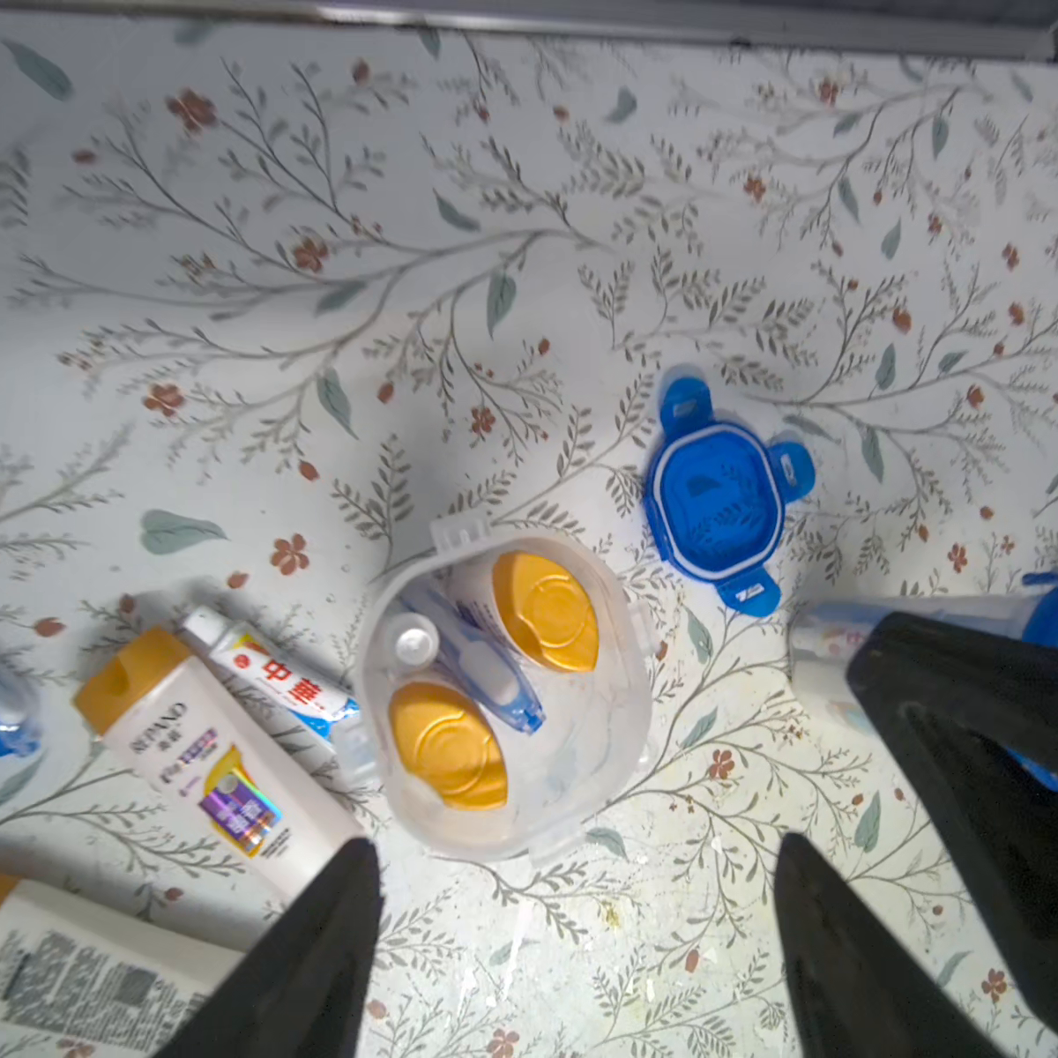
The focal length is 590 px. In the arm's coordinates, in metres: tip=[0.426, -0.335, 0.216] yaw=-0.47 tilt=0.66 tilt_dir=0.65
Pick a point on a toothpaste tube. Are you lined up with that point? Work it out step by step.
Toothpaste tube: at (297, 689)
Going straight down, the gripper lands at: (482, 754)
Error right in the picture ≈ -0.058 m
Error up in the picture ≈ 0.006 m
Picture right, in the arm's axes = (cos(yaw), sin(yaw)) = (cos(-0.47), sin(-0.47)) = (0.892, -0.453)
Picture up, in the arm's axes = (-sin(yaw), cos(yaw)) = (0.453, 0.892)
Move = error right × picture right + error up × picture up = -0.058 × (0.892, -0.453) + 0.006 × (0.453, 0.892) = (-0.049, 0.032) m
Target = tip + move = (0.426, -0.335) + (-0.049, 0.032) = (0.377, -0.303) m
Distance to move = √((-0.049)² + 0.032²) = 0.059 m
Lined up (within 0.02 m)? 0.059 ≥ 0.02, so no
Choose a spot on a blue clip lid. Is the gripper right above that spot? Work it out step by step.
Blue clip lid: at (720, 482)
Going straight down, the gripper lands at: (482, 754)
Error right in the picture ≈ 0.156 m
Error up in the picture ≈ 0.103 m
Picture right, in the arm's axes = (cos(yaw), sin(yaw)) = (cos(-0.47), sin(-0.47)) = (0.892, -0.453)
Picture up, in the arm's axes = (-sin(yaw), cos(yaw)) = (0.453, 0.892)
Move = error right × picture right + error up × picture up = 0.156 × (0.892, -0.453) + 0.103 × (0.453, 0.892) = (0.186, 0.021) m
Target = tip + move = (0.426, -0.335) + (0.186, 0.021) = (0.612, -0.314) m
Distance to move = √(0.186² + 0.021²) = 0.187 m
Lined up (within 0.02 m)? 0.187 ≥ 0.02, so no
